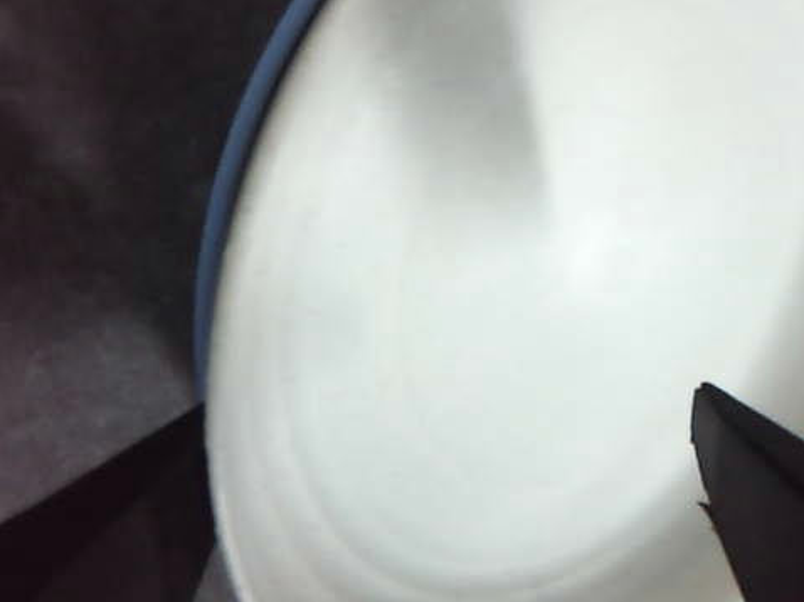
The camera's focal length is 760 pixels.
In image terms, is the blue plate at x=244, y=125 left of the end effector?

Yep.

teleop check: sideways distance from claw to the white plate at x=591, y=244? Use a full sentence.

The horizontal offset in the image from the tool tip to the white plate at x=591, y=244 is 1 in right.

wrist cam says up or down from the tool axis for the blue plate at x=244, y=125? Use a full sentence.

In the camera picture, the vertical way to aim at the blue plate at x=244, y=125 is up.

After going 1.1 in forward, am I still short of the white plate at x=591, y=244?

Yep.

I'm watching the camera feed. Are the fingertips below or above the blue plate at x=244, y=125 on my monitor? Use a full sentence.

The fingertips appear below the blue plate at x=244, y=125 in the photo.

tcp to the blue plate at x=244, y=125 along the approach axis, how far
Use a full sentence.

Depth-wise, along the approach, the blue plate at x=244, y=125 lies in front of the fingers by 1 in.

